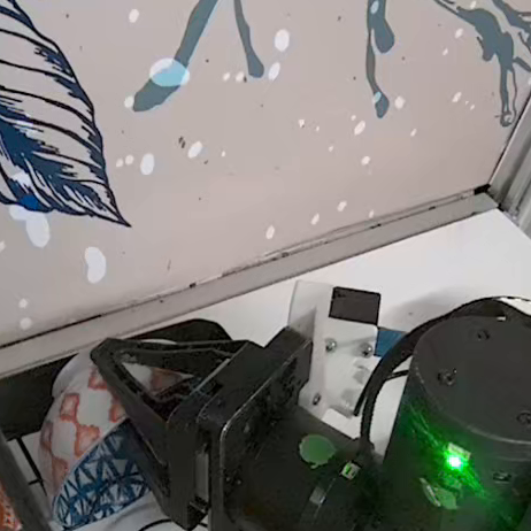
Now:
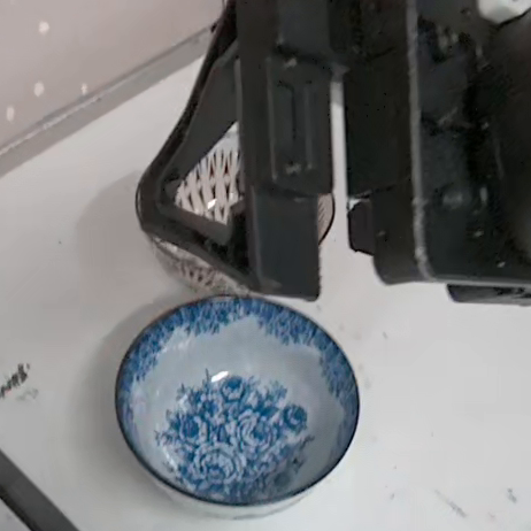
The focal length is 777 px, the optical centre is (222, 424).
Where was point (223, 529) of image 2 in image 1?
out of view
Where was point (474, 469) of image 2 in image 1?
out of view
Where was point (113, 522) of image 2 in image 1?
out of view
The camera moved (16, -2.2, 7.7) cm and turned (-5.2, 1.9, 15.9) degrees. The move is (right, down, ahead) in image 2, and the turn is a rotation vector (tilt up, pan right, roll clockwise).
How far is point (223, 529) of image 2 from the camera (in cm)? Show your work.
Match in image 1: out of view, so can't triangulate
Estimated depth ≈ 39.8 cm
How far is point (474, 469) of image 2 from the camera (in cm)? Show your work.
Match in image 1: out of view, so can't triangulate
Estimated depth ≈ 42.3 cm
